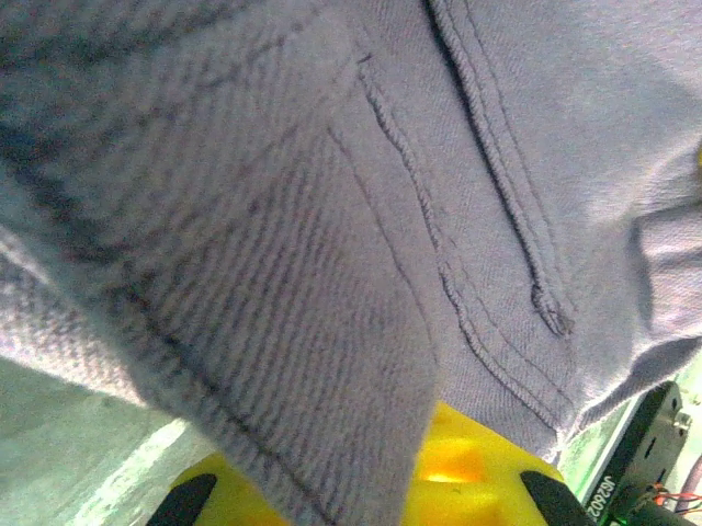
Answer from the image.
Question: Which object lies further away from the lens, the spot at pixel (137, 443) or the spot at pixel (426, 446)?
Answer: The spot at pixel (137, 443)

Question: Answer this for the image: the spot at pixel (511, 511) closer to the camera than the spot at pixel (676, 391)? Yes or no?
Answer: Yes

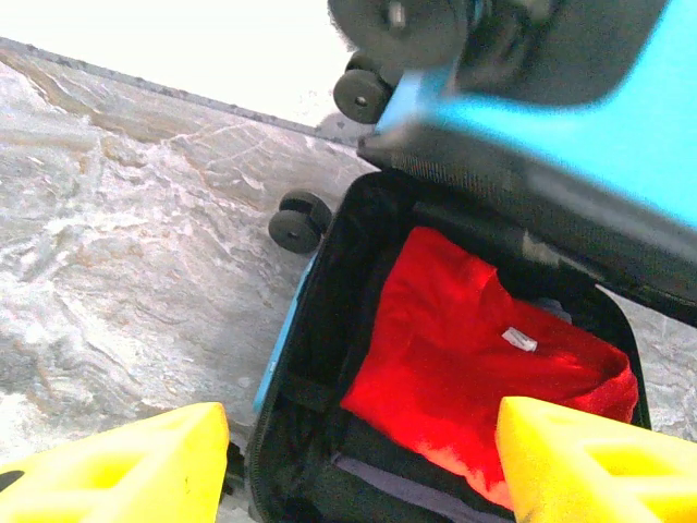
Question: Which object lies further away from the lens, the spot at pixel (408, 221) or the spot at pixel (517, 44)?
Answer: The spot at pixel (408, 221)

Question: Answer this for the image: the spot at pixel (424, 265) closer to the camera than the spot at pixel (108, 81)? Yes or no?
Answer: Yes

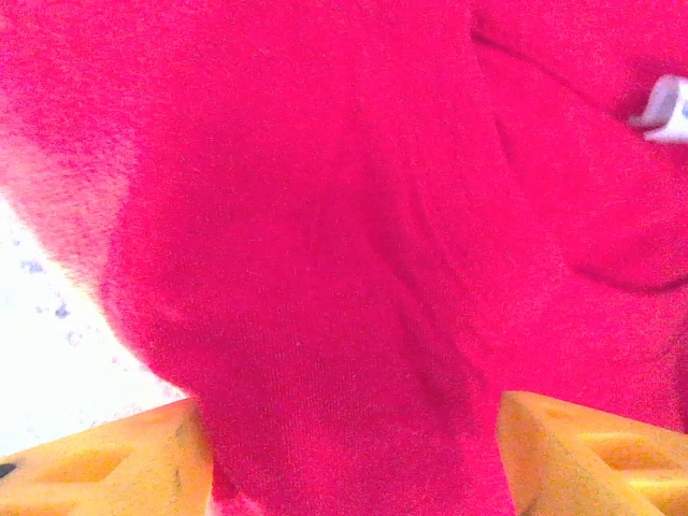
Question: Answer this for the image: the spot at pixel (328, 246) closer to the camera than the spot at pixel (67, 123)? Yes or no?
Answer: No

